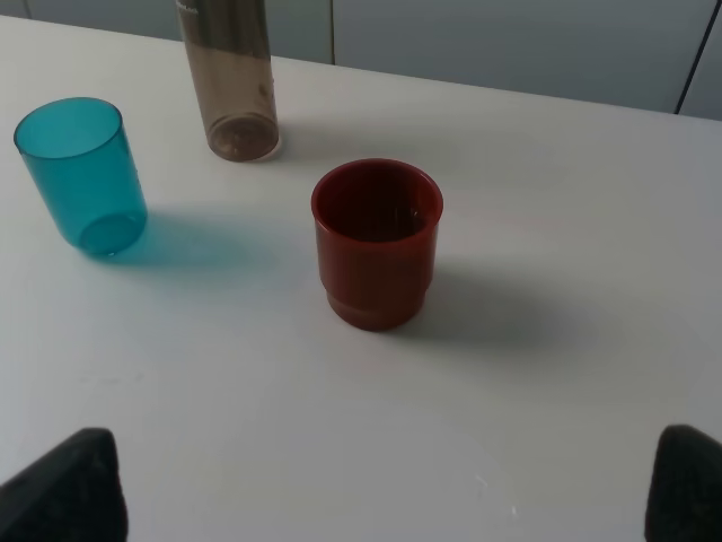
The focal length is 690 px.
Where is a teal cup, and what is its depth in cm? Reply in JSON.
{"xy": [82, 174], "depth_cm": 45.5}
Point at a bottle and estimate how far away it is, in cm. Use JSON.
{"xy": [230, 80], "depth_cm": 53.3}
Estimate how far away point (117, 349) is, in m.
0.449
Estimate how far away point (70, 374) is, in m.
0.437
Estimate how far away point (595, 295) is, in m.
0.488
